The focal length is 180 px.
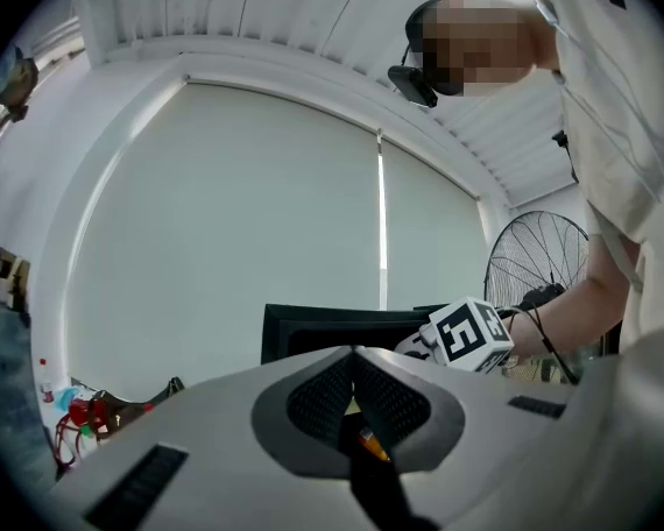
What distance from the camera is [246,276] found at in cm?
77.5

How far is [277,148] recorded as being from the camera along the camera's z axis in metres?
0.946

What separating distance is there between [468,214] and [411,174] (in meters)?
0.970

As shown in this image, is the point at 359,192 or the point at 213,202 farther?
the point at 359,192

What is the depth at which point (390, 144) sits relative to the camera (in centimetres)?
134.5

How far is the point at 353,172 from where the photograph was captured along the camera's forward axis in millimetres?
1116

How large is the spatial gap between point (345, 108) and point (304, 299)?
1462 mm

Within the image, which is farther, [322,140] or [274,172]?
[322,140]

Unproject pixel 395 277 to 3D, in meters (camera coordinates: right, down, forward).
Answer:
(0.401, 0.079, 1.066)

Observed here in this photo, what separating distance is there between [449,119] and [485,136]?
20.29 inches

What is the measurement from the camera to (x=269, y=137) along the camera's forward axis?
938 millimetres

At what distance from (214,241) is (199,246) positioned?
73 millimetres

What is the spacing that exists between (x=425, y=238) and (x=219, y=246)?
53.37 inches

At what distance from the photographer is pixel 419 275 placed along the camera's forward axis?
115.4cm

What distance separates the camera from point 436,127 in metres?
1.299

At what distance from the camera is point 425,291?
1.147 meters

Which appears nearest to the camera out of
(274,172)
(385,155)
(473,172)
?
(274,172)

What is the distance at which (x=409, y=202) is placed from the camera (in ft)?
4.142

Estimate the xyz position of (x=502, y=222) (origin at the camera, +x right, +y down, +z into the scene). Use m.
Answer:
(2.270, -0.571, 1.707)

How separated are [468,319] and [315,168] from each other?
1121 millimetres

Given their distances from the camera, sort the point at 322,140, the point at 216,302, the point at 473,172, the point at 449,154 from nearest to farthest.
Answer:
the point at 216,302 < the point at 322,140 < the point at 449,154 < the point at 473,172

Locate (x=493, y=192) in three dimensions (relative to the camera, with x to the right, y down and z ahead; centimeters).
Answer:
(223.4, -102.6, 177.4)

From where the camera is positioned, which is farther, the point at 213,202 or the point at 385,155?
the point at 385,155
